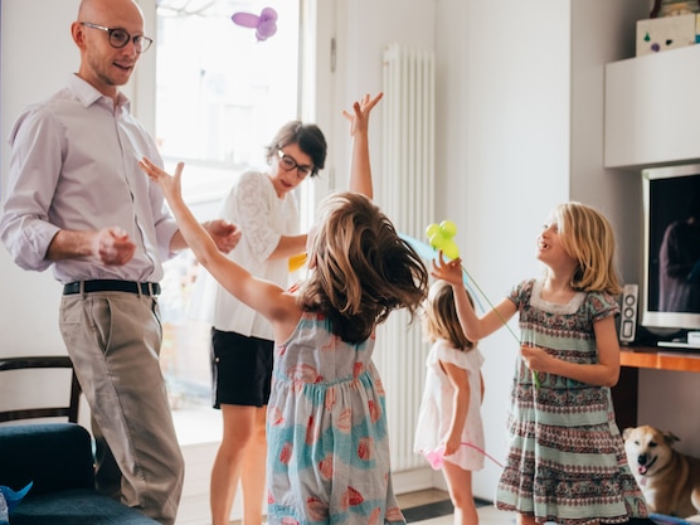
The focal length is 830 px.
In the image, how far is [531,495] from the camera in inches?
104

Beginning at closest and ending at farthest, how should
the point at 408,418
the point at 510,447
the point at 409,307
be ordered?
the point at 409,307, the point at 510,447, the point at 408,418

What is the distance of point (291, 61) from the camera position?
3964 millimetres

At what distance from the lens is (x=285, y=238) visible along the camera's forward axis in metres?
2.90

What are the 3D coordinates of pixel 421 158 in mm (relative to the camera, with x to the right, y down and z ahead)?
(355, -522, 4157)

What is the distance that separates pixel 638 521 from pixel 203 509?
1.78 metres

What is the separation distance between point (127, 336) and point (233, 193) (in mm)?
963

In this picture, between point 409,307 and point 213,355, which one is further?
point 213,355

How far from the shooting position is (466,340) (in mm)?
2970

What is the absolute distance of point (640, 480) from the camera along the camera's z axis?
3.57 m

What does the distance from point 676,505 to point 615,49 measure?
6.87ft

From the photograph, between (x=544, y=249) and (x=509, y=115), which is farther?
(x=509, y=115)

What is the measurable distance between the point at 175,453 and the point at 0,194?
137 cm

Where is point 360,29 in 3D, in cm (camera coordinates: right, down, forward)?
(5, -113, 404)

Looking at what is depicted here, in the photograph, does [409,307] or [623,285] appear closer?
[409,307]

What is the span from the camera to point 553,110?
3.82 meters

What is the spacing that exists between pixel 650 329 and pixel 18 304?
2.67m

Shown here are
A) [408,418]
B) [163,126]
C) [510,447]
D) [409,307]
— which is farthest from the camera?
[408,418]

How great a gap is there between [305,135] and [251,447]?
3.71 feet

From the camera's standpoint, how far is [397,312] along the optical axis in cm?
408

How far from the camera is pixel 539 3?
3.87 m

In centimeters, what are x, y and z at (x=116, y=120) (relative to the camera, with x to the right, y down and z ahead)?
(-62, -38, 220)

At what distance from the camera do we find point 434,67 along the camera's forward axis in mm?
4316
